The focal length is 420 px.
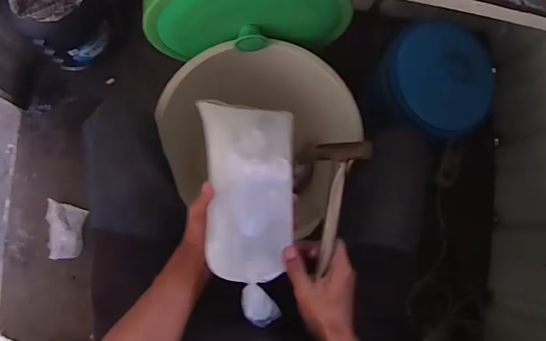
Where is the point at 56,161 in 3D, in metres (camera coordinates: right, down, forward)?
(-0.619, -0.004, 1.088)

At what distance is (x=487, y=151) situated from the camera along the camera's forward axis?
47.47 inches

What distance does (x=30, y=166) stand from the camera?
3.572 feet

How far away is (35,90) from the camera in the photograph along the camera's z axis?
3.579 feet

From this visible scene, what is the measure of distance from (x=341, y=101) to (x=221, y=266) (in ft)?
1.174

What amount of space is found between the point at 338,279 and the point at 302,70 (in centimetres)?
36.2

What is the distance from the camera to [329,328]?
1.440 feet

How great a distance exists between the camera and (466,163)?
1178 mm

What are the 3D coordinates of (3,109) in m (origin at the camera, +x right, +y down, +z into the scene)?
(-0.924, -0.167, 1.209)

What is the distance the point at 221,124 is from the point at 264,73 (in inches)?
8.27

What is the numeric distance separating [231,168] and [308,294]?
0.171m

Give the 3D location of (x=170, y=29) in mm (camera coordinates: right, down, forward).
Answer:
(-169, -228, 643)

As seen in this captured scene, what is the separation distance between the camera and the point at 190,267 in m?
0.493

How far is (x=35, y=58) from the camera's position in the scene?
3.397 feet

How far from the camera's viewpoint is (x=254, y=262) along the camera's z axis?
1.552ft

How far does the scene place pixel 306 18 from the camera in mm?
648
